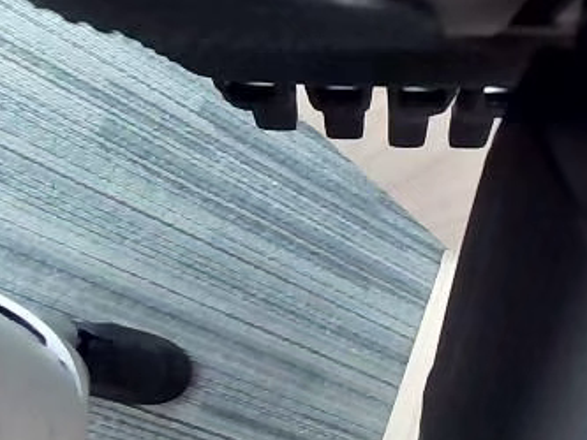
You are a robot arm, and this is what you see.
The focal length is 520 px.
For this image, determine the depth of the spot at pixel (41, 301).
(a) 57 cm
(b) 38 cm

(a) 57 cm

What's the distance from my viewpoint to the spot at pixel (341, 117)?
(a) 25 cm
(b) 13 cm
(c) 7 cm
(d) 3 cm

(b) 13 cm

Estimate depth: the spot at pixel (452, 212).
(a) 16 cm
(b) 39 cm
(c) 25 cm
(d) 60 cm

(d) 60 cm

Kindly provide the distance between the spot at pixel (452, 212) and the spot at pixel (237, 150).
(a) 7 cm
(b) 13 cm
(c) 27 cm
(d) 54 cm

(c) 27 cm

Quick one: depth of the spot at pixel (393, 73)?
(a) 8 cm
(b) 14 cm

(a) 8 cm

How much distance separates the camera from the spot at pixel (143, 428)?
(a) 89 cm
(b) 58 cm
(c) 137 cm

(b) 58 cm

